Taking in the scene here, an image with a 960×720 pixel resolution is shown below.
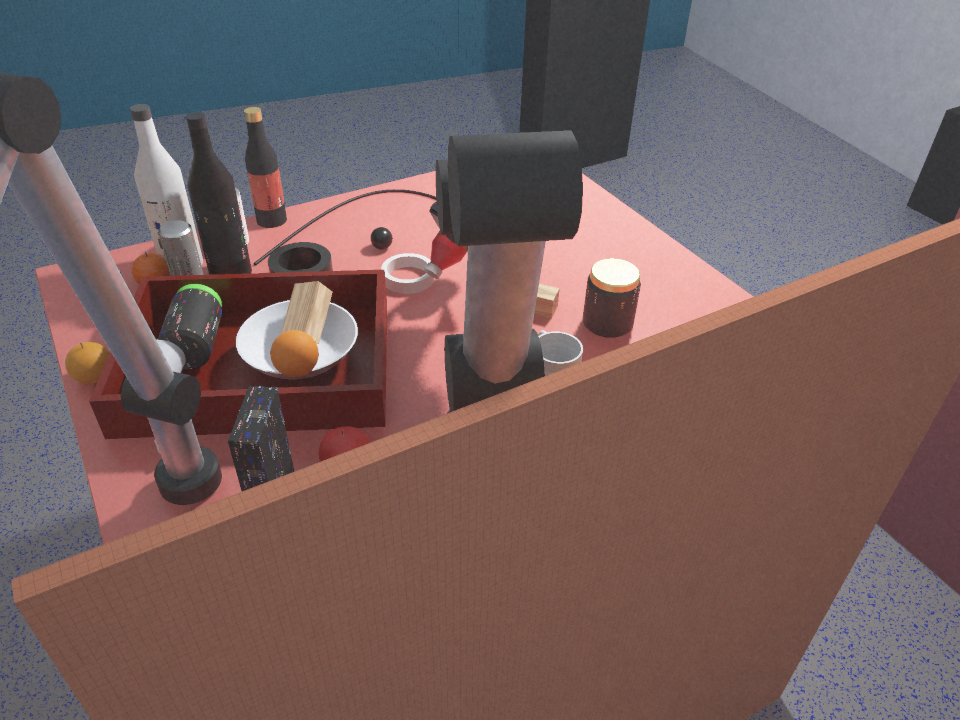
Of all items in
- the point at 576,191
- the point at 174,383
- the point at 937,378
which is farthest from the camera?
the point at 937,378

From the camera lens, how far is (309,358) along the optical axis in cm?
112.7

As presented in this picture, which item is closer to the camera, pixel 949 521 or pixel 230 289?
pixel 230 289

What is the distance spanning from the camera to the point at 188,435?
0.996 metres

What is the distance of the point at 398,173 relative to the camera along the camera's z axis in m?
3.598

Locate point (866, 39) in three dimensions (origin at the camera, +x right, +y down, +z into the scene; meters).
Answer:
(1.811, -1.502, 3.687)

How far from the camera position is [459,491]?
2.218 feet

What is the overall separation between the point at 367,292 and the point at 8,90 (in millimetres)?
753

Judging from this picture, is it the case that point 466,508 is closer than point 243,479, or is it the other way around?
point 466,508

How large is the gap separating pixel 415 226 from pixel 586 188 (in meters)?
0.400

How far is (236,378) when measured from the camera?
1227mm

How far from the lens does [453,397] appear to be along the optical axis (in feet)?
3.246

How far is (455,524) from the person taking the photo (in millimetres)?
703

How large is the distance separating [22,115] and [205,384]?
0.623m

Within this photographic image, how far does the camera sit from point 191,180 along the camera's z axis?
130.3 centimetres

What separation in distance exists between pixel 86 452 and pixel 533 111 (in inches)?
107.53

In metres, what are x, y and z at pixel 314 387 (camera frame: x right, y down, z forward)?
(-0.233, 0.039, 1.109)
